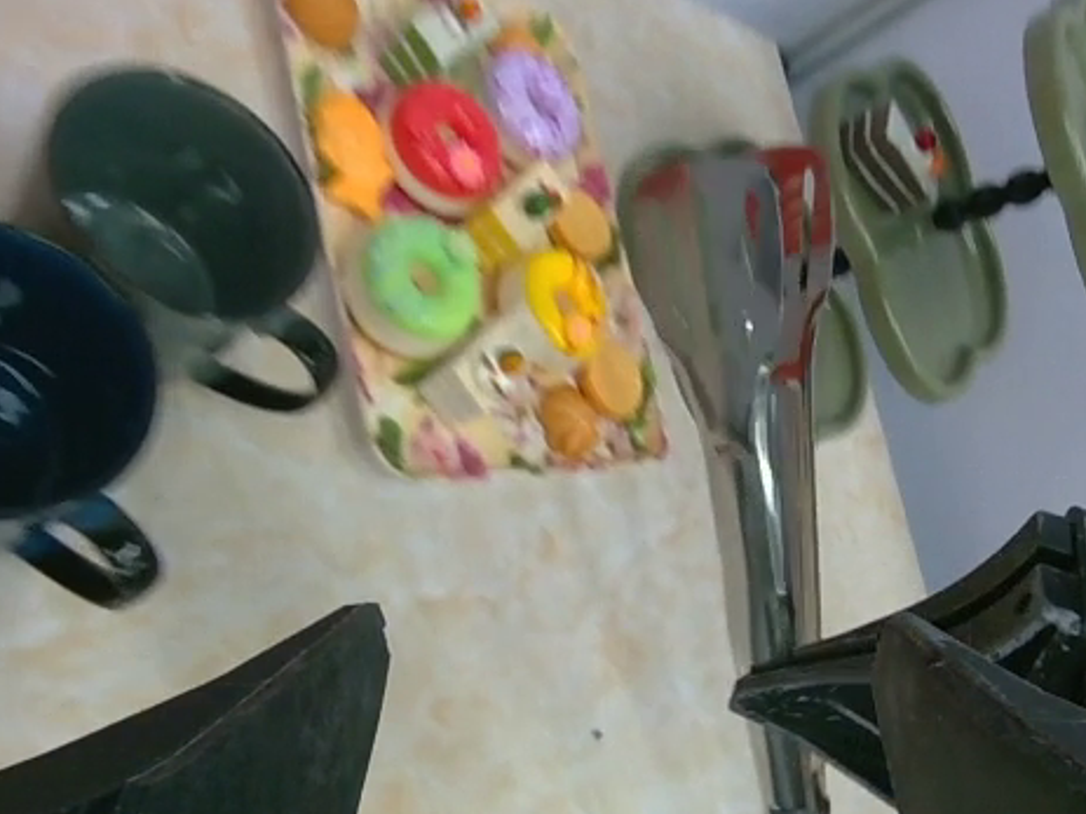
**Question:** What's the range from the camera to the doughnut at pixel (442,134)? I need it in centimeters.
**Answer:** It's roughly 46.7 centimeters from the lens.

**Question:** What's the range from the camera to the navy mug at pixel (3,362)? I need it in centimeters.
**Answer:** It's roughly 31.3 centimeters from the lens.

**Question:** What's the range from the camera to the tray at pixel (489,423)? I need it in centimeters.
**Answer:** It's roughly 48.5 centimeters from the lens.

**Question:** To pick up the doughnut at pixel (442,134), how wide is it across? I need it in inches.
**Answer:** About 2.5 inches across.

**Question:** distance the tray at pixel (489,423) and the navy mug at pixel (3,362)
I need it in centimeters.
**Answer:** My estimate is 22.4 centimeters.

